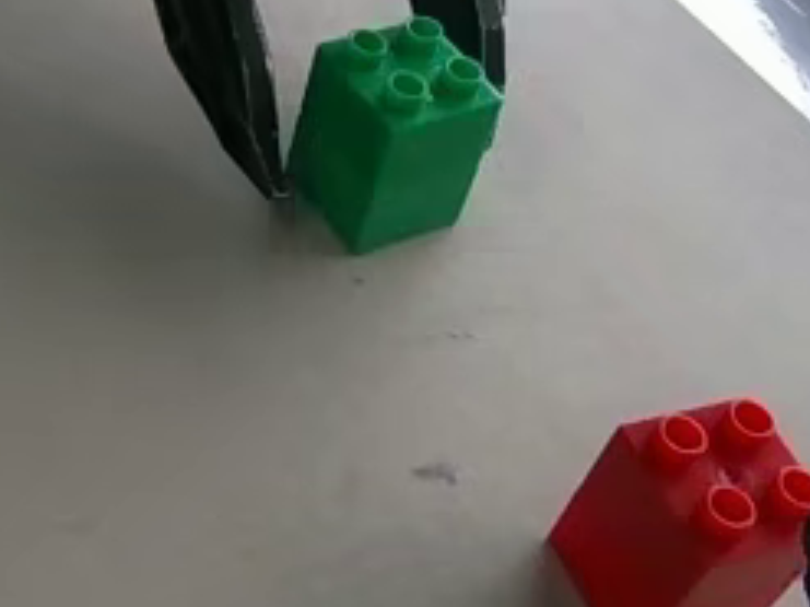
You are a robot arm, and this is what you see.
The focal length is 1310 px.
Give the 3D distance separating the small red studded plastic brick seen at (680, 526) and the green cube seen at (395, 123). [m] Straight line: 0.104 meters.
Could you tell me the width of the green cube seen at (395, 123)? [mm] I'd say 40 millimeters.
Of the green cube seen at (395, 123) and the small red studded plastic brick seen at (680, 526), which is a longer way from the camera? It would be the green cube.
